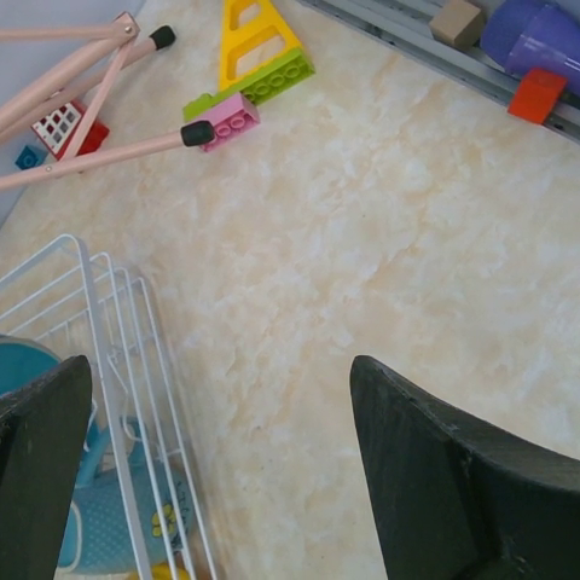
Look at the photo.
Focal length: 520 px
fingertip-to-purple cylinder at <534, 39> lateral offset: right by 8.4 inches
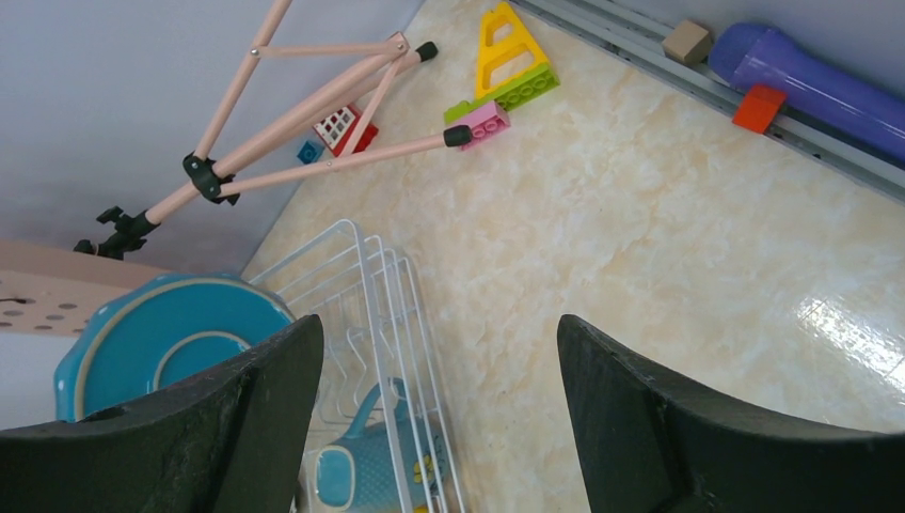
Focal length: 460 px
fingertip-to-purple cylinder at <756, 56> lateral offset: right by 9.6 inches
